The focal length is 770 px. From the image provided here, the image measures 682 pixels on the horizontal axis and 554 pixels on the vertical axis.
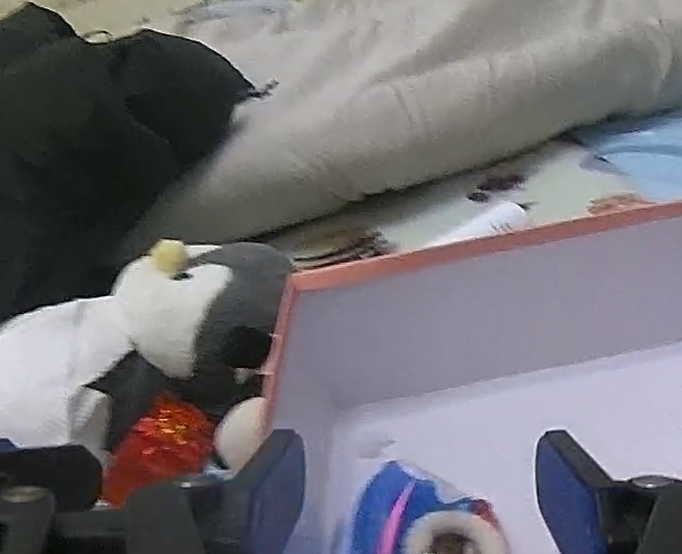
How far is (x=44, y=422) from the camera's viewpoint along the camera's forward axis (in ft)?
1.642

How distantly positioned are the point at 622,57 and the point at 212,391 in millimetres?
570

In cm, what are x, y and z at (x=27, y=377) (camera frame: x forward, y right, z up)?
(51.8, -22.5, -7.2)

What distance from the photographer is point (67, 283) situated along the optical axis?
68.7cm

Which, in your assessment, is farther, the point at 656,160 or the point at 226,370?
the point at 656,160

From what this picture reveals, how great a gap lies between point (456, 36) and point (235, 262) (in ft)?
1.601

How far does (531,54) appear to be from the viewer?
2.583ft

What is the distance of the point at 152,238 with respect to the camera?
726 millimetres

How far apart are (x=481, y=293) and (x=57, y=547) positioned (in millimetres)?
452

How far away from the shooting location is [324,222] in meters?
0.818

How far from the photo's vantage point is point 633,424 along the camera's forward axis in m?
0.478

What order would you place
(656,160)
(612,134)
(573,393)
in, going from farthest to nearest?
(612,134), (656,160), (573,393)

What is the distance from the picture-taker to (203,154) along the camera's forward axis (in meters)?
0.733

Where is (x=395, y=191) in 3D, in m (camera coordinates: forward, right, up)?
(0.846, 0.059, 0.094)

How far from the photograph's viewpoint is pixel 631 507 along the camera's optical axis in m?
0.096

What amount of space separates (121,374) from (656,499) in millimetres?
502

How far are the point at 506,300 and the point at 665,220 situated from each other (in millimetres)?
122

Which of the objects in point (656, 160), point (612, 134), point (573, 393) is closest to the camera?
point (573, 393)

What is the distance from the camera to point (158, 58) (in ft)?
2.327

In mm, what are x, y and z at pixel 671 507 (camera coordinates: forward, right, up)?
(85, 40, -29)

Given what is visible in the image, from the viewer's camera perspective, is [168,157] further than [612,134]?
No

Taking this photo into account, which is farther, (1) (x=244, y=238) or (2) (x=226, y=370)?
(1) (x=244, y=238)

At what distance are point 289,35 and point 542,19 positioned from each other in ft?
1.204
